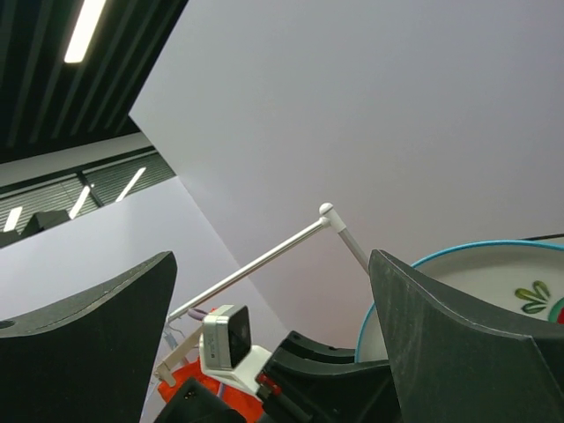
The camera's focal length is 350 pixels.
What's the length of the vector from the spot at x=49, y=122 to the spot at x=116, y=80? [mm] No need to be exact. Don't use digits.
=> six hundred twenty-four millimetres
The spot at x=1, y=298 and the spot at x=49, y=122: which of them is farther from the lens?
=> the spot at x=49, y=122
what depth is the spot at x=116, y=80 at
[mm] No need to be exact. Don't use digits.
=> two thousand eight hundred nineteen millimetres
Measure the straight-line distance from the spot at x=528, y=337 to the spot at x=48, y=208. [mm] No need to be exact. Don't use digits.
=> three thousand two hundred ninety-four millimetres
